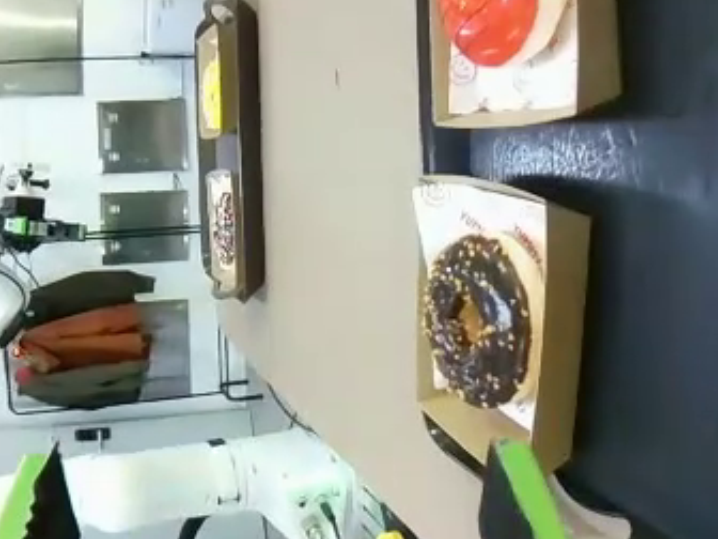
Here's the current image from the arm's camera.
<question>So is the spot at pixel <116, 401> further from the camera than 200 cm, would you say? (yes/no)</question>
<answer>Yes</answer>
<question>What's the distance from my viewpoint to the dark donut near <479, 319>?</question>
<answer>In this image, the depth of the dark donut near <479, 319> is roughly 40 cm.</answer>
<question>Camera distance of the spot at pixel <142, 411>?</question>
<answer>From the lens, the spot at pixel <142, 411> is about 443 cm away.</answer>
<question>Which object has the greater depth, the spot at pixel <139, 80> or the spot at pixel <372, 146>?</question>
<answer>Given the spot at pixel <139, 80> and the spot at pixel <372, 146>, the farther one from the lens is the spot at pixel <139, 80>.</answer>
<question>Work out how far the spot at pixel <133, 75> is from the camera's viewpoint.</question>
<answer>The distance between the lens and the spot at pixel <133, 75> is 431 cm.</answer>
